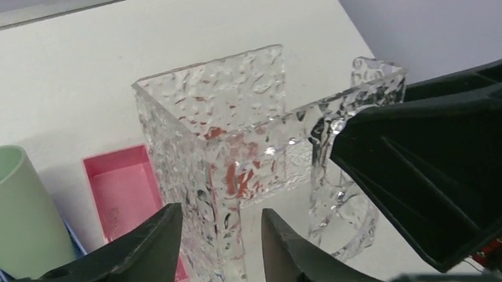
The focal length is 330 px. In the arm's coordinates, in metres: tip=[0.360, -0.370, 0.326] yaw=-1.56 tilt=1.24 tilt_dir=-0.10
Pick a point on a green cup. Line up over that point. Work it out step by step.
Green cup: pixel (13, 224)
Going straight down, the gripper lands at: (160, 262)
Error right in the picture ≈ -0.135 m
Error up in the picture ≈ 0.016 m
Picture right, in the arm's axes = (cos(yaw), sin(yaw)) = (cos(-1.56), sin(-1.56)) = (0.011, -1.000)
Picture up, in the arm's axes = (-sin(yaw), cos(yaw)) = (1.000, 0.011)
Move = error right · picture right + error up · picture up = -0.135 · (0.011, -1.000) + 0.016 · (1.000, 0.011) = (0.015, 0.135) m
New position = tip + move = (0.360, -0.370) + (0.015, 0.135) = (0.375, -0.235) m
Length of the move = √(0.015² + 0.135²) = 0.136 m
Already lined up (within 0.02 m)? 0.136 ≥ 0.02, so no
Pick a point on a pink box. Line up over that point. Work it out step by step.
Pink box: pixel (124, 188)
Going straight down, the gripper lands at: (160, 262)
Error right in the picture ≈ -0.054 m
Error up in the picture ≈ 0.092 m
Picture right, in the arm's axes = (cos(yaw), sin(yaw)) = (cos(-1.56), sin(-1.56)) = (0.011, -1.000)
Picture up, in the arm's axes = (-sin(yaw), cos(yaw)) = (1.000, 0.011)
Move = error right · picture right + error up · picture up = -0.054 · (0.011, -1.000) + 0.092 · (1.000, 0.011) = (0.091, 0.055) m
New position = tip + move = (0.360, -0.370) + (0.091, 0.055) = (0.451, -0.315) m
Length of the move = √(0.091² + 0.055²) = 0.106 m
Already lined up (within 0.02 m)? 0.106 ≥ 0.02, so no
